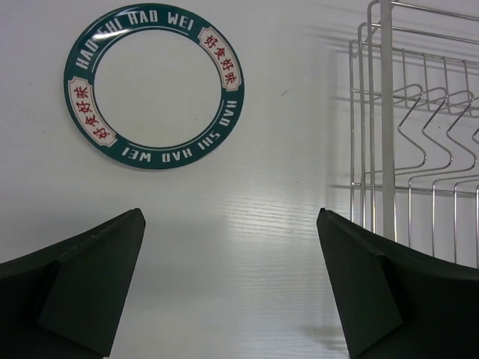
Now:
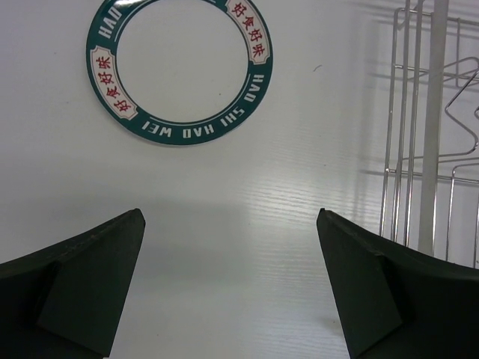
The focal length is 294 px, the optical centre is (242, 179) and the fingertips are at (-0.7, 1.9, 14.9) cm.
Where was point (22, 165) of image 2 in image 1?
out of view
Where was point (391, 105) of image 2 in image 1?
[352, 125]
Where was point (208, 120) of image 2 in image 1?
[186, 144]
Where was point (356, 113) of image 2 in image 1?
[322, 133]
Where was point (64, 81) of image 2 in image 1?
[42, 111]
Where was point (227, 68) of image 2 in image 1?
[202, 95]
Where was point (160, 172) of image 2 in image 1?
[141, 196]
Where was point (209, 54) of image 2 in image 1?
[184, 82]
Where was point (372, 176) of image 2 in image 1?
[339, 189]
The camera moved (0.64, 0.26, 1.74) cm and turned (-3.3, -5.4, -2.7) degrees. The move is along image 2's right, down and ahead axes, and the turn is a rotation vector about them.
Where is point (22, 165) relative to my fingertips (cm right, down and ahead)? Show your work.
Same point in image 1: out of view, so can't triangulate
Depth ≈ 28.0 cm
Right of the camera ≈ -21.3 cm
Down from the camera ≈ -1.4 cm
Offset = (right, down, depth) − fingertips = (-21.3, -1.4, 28.0) − (-0.7, 1.9, 14.9) = (-20.6, -3.3, 13.1) cm
Between the fingers? no
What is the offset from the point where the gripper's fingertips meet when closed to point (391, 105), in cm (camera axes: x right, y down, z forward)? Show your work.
Same point in image 1: (352, 125)
Lens distortion: small
Without the rotation = (352, 125) rotated by (3.3, 5.4, 2.7) degrees = (389, 111)
Parallax in y = 111 − 105 = 6 px, too small to triangulate
Depth ≈ 31.9 cm
Right of the camera ≈ 16.3 cm
Down from the camera ≈ -8.1 cm
Offset = (right, down, depth) − fingertips = (16.3, -8.1, 31.9) − (-0.7, 1.9, 14.9) = (17.0, -10.0, 17.0) cm
Between the fingers? no
